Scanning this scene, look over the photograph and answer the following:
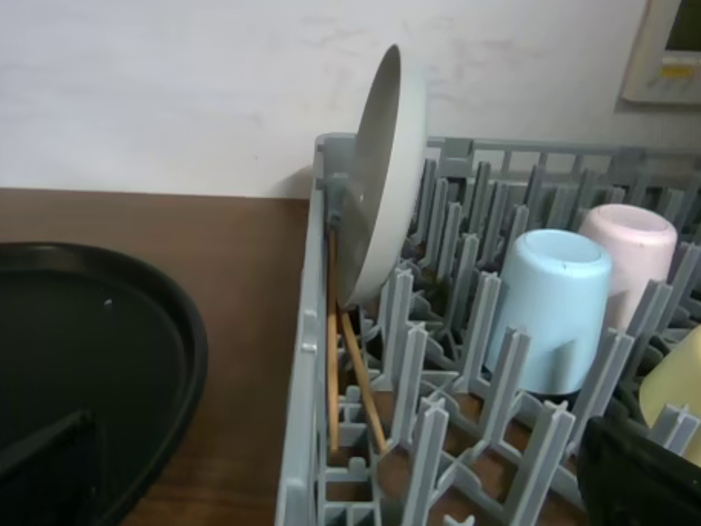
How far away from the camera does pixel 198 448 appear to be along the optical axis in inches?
11.70

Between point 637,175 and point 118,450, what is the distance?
0.544m

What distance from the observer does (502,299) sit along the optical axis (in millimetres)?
312

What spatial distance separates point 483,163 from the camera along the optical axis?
0.513 meters

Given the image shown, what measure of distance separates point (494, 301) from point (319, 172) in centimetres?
20.1

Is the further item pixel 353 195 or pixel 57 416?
pixel 353 195

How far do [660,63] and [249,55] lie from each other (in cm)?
46.5

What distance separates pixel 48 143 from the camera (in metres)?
0.587

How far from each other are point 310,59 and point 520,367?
0.431 metres

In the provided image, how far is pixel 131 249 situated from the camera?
496mm

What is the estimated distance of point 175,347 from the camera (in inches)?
14.56

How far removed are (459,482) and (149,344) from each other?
0.791 feet

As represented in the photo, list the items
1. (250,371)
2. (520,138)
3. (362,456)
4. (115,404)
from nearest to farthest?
(362,456) < (115,404) < (250,371) < (520,138)

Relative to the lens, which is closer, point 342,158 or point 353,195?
point 353,195

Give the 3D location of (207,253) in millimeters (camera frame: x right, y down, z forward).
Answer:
(-143, -9, 496)

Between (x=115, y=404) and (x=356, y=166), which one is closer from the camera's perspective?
(x=115, y=404)

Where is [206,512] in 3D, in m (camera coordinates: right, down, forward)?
(-0.077, 0.133, 0.262)

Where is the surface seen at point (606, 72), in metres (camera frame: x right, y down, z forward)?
(0.295, -0.220, 0.575)

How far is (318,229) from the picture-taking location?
33.0 centimetres

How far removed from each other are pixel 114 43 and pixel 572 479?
591mm

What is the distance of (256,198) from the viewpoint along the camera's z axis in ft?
2.037

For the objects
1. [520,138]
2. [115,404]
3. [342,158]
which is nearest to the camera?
[115,404]

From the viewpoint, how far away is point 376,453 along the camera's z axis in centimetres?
27.8
